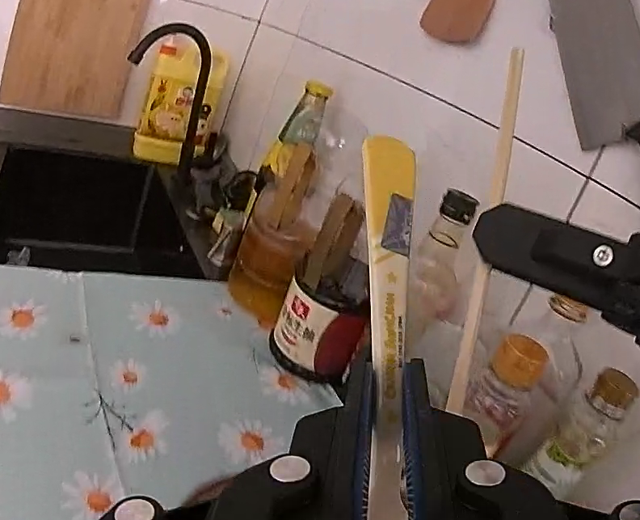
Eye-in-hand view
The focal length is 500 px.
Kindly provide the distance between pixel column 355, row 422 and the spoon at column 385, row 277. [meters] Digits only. 0.045
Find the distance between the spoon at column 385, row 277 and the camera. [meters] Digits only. 0.133
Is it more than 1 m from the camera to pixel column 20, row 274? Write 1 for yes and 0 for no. 0
